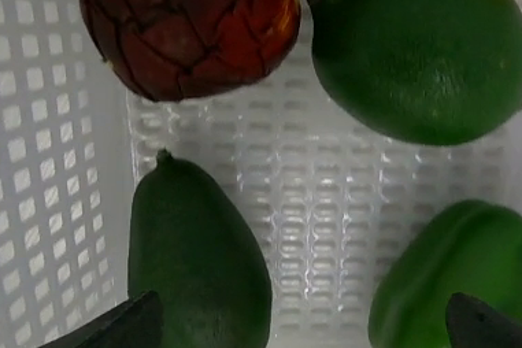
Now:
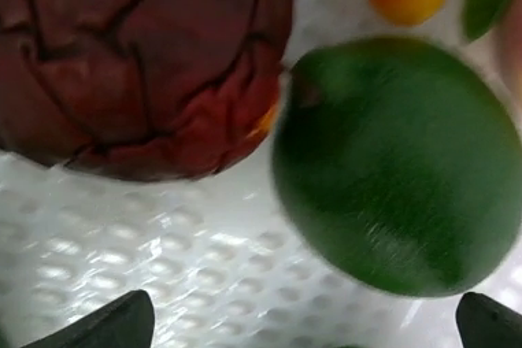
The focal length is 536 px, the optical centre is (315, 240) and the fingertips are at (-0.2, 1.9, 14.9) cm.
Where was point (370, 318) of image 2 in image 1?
[481, 174]
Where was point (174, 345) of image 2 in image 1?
[321, 232]
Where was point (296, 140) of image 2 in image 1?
[324, 46]
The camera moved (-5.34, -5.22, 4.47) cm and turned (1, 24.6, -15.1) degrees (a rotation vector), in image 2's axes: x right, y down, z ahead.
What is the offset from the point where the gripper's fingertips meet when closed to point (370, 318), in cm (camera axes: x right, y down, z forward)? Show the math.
Same point in image 1: (481, 174)
Lens distortion: small
With the camera's turn undone = (481, 174) rotated by (-1, -24.6, 15.1) degrees = (258, 200)
Parallax in y = 200 - 318 = -118 px
Pixels from centre = 200 - 240 = -40 px
Depth = (focal length × move down - pixels from centre × move ahead) / parallax = (536 × (-5.22) - (-40) × 4.47) / (-118) = (-2797.92 - (-178.8)) / (-118) = -2619.12 / (-118) = 22.2 cm
Right of the camera = (x - centre x) × depth / focal length = (370 - 315) × 22.2 / 536 = 2.3 cm
Down from the camera = (y - centre y) × depth / focal length = (318 - 240) × 22.2 / 536 = 3.2 cm
Offset = (right, down, depth) - fingertips = (2.3, 3.2, 22.2) - (-0.2, 1.9, 14.9) = (2.5, 1.3, 7.3) cm
Between the fingers? no
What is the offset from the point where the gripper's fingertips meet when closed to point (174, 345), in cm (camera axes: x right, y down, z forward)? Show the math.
Same point in image 1: (321, 232)
Lens distortion: small
With the camera's turn undone = (321, 232) rotated by (-1, -24.6, 15.1) degrees = (81, 211)
Parallax in y = 211 - 345 = -134 px
Pixels from centre = 211 - 240 = -29 px
Depth = (focal length × move down - pixels from centre × move ahead) / parallax = (536 × (-5.22) - (-29) × 4.47) / (-134) = (-2797.92 - (-129.63)) / (-134) = -2668.29 / (-134) = 19.9 cm
Right of the camera = (x - centre x) × depth / focal length = (174 - 315) × 19.9 / 536 = -5.2 cm
Down from the camera = (y - centre y) × depth / focal length = (345 - 240) × 19.9 / 536 = 3.9 cm
Offset = (right, down, depth) - fingertips = (-5.2, 3.9, 19.9) - (-0.2, 1.9, 14.9) = (-5.0, 2.0, 5.0) cm
Between the fingers? no
